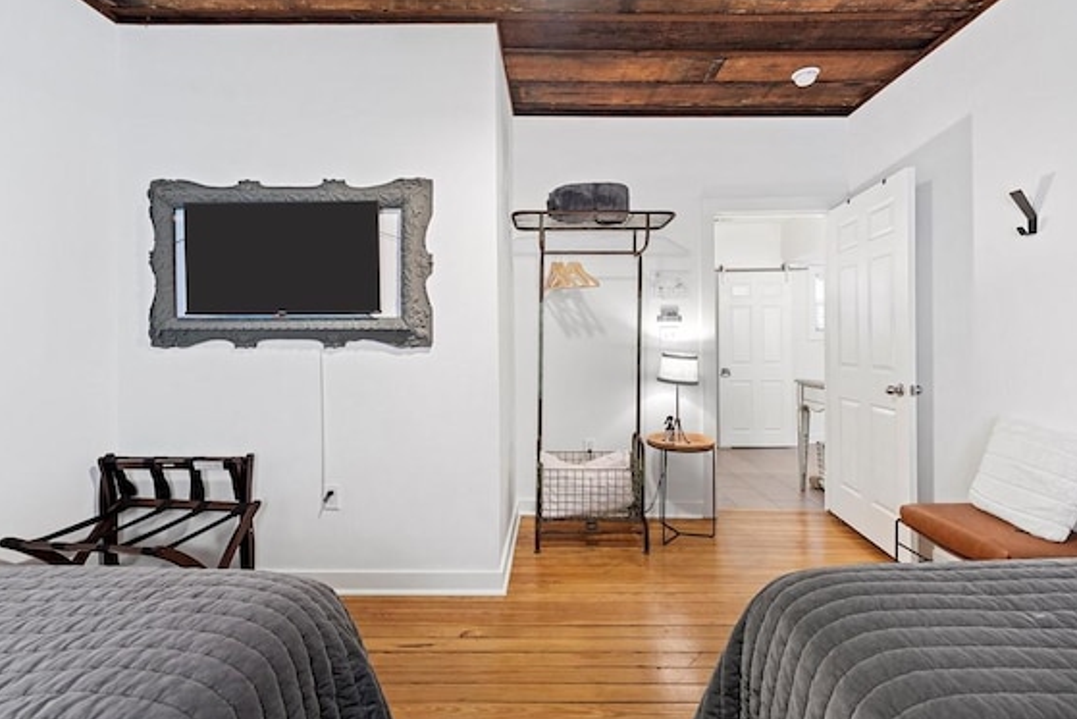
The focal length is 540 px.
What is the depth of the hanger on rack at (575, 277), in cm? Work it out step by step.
Edges: (544, 284), (599, 281)
Real size ≈ 35.4 cm
Apparent size = √((599 - 544)² + (284 - 281)²) = 55 px
Distance from the camera = focal length · real size / apparent size = 540 · 35.4 / 55 = 347.6 cm
